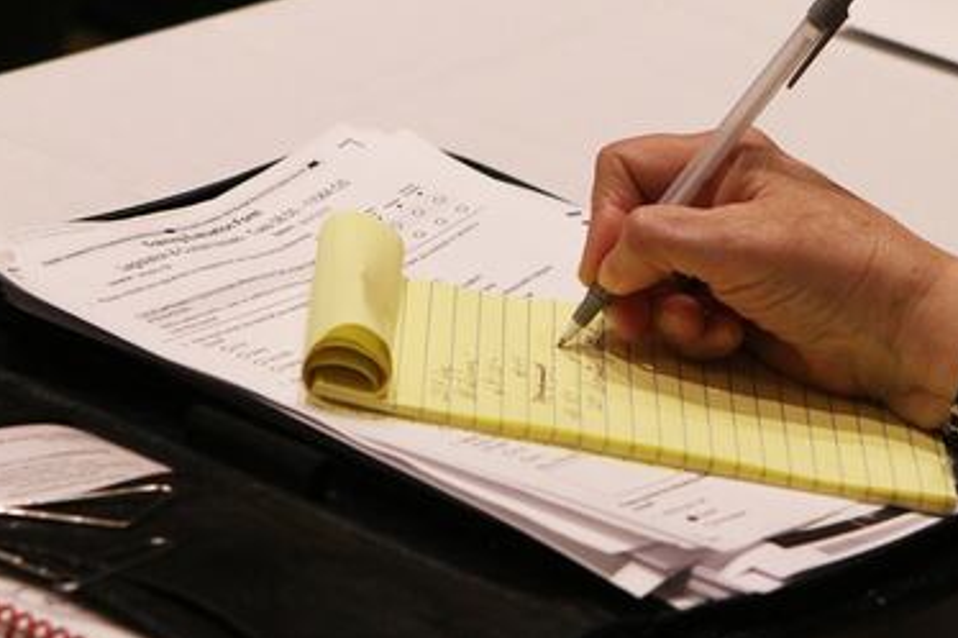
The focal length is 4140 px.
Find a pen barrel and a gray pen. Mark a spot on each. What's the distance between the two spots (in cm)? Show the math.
Pen barrel: at (744, 114), depth: about 119.7 cm
Gray pen: at (767, 85), depth: about 120.8 cm
Gap across the image: about 1.1 cm
Depth gap = 120.8 - 119.7 = 1.1 cm
Total distance = sqrt(gap across the image^2 + depth gap^2) = sqrt(1.1^2 + 1.1^2) = 1.6 cm
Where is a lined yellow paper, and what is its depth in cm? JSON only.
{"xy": [587, 383], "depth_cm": 116.5}
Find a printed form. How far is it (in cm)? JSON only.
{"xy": [446, 237], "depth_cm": 124.5}
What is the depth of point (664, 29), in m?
1.497
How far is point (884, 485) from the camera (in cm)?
113.5
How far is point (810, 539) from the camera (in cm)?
110.5
